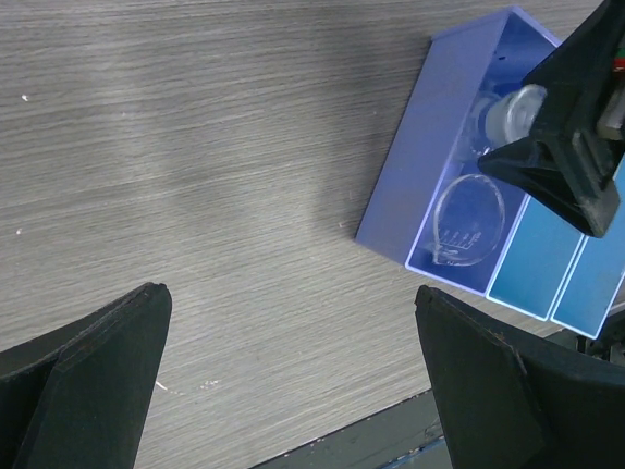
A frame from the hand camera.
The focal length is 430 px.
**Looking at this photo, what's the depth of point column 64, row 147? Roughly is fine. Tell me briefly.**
The camera sees point column 64, row 147 at a depth of 24cm.

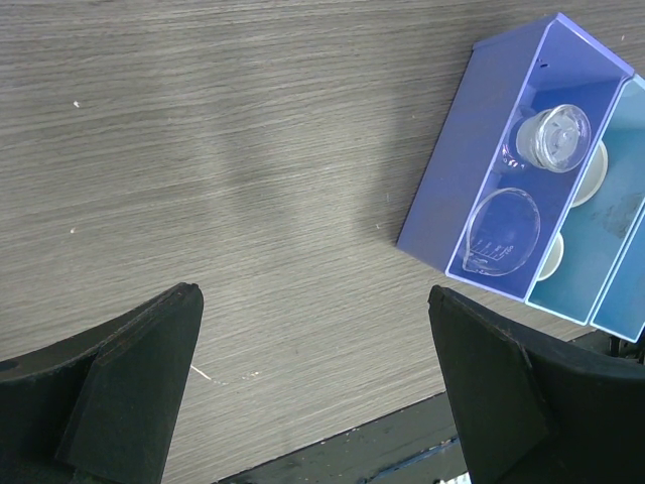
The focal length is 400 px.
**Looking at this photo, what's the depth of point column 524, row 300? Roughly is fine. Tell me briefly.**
The camera sees point column 524, row 300 at a depth of 27cm.

